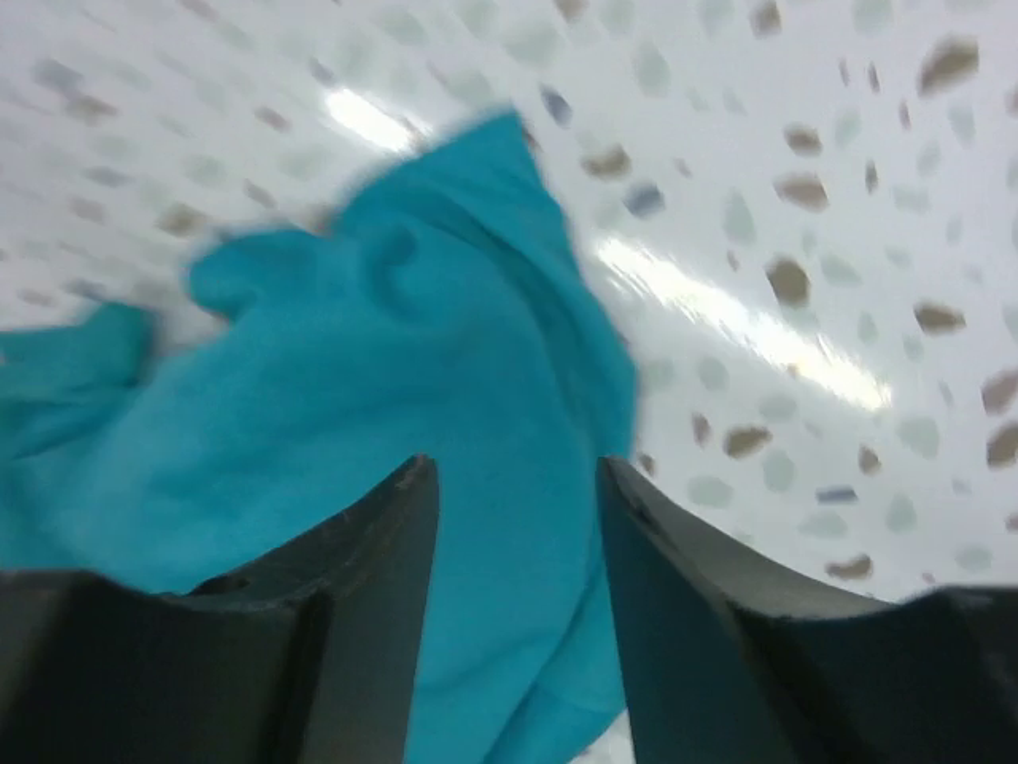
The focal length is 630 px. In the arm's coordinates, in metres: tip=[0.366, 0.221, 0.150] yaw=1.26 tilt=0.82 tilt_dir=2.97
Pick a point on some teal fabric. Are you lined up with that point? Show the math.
Teal fabric: pixel (436, 327)
Where the gripper would land if lowered vertically: (560, 414)
Gap right in the picture ≈ -0.054 m
Gap up in the picture ≈ 0.038 m
Picture right, in the arm's axes = (cos(yaw), sin(yaw)) = (cos(1.26), sin(1.26)) = (0.306, 0.952)
Picture up, in the arm's axes = (-sin(yaw), cos(yaw)) = (-0.952, 0.306)
Move = gap right × picture right + gap up × picture up = -0.054 × (0.306, 0.952) + 0.038 × (-0.952, 0.306) = (-0.053, -0.040) m
Goal = tip + move = (0.366, 0.221) + (-0.053, -0.040) = (0.313, 0.181) m
Length of the move = √((-0.053)² + (-0.040)²) = 0.066 m
Lined up (within 0.02 m)? 0.066 ≥ 0.02, so no
